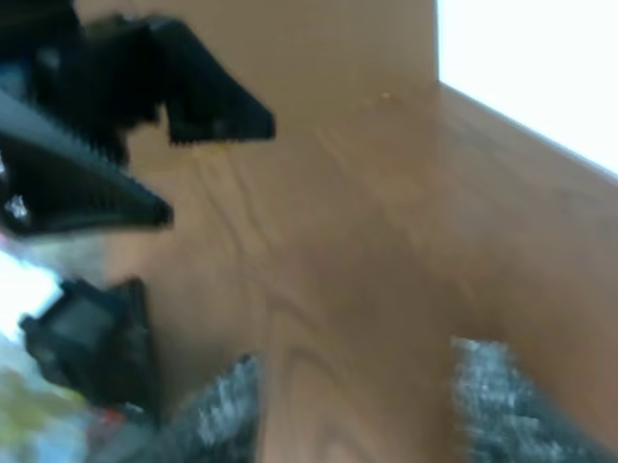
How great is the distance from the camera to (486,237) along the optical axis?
2.082 ft

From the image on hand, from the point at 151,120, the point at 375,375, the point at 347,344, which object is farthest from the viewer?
the point at 347,344

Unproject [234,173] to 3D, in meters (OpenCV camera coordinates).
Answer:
(-0.145, -0.115, 0.926)

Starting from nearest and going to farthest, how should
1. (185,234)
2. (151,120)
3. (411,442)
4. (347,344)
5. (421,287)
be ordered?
(151,120) → (411,442) → (347,344) → (421,287) → (185,234)

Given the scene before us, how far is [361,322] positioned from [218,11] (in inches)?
26.22

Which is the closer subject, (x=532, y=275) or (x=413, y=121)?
(x=532, y=275)

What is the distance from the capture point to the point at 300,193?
2.701 ft

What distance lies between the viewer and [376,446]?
0.44m

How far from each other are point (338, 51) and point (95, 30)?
2.760 ft

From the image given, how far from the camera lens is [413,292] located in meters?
0.59

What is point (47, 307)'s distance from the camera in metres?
0.45

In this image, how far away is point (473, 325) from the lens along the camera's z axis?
1.725ft

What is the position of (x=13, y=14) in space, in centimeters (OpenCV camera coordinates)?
(-12.3, -9.0, 20.1)

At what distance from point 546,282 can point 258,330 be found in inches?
14.63

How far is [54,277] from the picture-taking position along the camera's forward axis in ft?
1.52

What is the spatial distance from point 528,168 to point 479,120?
202mm

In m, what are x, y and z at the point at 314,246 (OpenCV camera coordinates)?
(0.010, 0.024, 0.699)

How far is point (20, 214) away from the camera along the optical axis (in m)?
0.20

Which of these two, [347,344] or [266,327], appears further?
[266,327]

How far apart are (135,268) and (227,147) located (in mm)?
377

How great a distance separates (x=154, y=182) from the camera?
0.97 m

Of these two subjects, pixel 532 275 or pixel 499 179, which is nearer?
pixel 532 275

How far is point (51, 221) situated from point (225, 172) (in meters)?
0.75
